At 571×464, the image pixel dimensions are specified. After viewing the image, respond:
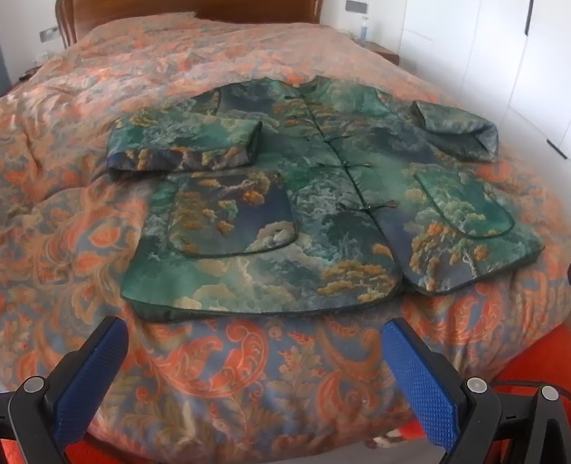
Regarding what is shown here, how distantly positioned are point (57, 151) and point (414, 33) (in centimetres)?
257.2

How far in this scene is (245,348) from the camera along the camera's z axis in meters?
0.254

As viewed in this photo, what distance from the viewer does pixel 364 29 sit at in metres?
1.953

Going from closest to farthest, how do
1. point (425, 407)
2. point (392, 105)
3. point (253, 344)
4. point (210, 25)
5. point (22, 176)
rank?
1. point (425, 407)
2. point (253, 344)
3. point (22, 176)
4. point (392, 105)
5. point (210, 25)

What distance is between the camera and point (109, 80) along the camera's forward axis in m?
0.758

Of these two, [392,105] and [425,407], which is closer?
[425,407]

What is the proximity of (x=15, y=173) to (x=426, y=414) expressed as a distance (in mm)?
607

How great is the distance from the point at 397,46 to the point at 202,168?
2.549 meters

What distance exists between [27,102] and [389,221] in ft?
3.544

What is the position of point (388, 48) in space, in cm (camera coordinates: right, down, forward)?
(91.0, -153.2, 212.9)

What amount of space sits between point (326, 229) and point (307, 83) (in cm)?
50.7

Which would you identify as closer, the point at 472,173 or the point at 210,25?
the point at 472,173

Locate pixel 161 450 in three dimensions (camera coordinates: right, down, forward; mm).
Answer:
(-105, 198, 204)

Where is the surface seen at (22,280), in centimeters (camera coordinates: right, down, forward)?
(-31.1, 5.9, 25.9)

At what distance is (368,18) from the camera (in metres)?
1.909

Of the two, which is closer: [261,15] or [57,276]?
[57,276]

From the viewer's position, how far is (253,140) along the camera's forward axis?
43.9 cm

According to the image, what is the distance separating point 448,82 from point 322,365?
7.444ft

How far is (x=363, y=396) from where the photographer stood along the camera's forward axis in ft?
0.822

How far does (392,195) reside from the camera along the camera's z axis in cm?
37.9

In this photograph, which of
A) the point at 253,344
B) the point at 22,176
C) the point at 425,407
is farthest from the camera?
the point at 22,176

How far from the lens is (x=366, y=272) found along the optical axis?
0.932 feet

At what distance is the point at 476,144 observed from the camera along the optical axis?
1.749ft
